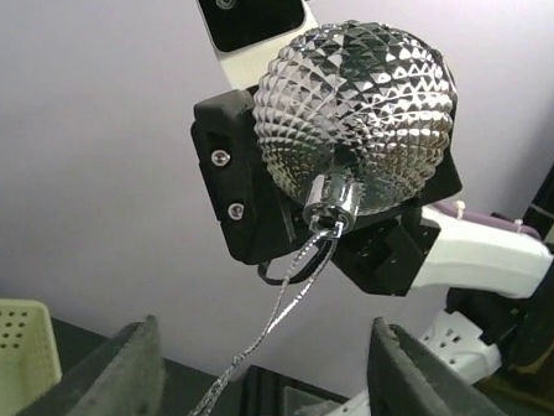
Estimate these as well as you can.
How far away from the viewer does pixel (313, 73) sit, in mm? From the lens, pixel (313, 73) is about 99 mm away.
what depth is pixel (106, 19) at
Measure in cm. Pixel (106, 19) appears at a camera distance of 65 cm.
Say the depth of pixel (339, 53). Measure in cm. The camera sees pixel (339, 53) at a depth of 10 cm.
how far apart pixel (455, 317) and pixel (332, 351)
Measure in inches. The real-world distance between pixel (455, 317) and pixel (332, 351) is approximately 14 in.
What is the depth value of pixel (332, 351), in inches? Pixel (332, 351) lies at roughly 32 in from the camera.
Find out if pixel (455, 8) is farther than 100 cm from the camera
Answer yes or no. no
